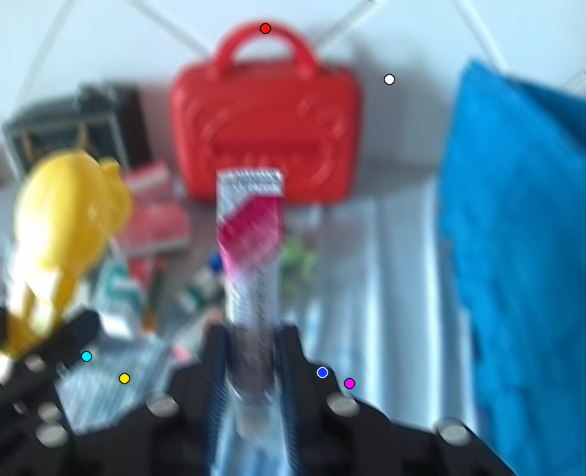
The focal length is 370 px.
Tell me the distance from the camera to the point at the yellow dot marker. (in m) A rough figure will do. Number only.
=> 0.38
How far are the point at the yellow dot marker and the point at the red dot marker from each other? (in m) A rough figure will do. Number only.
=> 0.53
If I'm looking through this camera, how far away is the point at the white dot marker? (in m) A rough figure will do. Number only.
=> 0.66
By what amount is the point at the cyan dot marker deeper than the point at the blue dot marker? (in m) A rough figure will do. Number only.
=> 0.30
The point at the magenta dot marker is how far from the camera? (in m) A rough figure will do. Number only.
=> 0.42
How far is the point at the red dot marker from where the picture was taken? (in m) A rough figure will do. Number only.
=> 0.49
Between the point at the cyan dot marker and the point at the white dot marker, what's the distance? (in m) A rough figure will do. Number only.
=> 0.70
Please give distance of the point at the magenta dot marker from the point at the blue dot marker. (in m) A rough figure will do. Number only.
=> 0.36
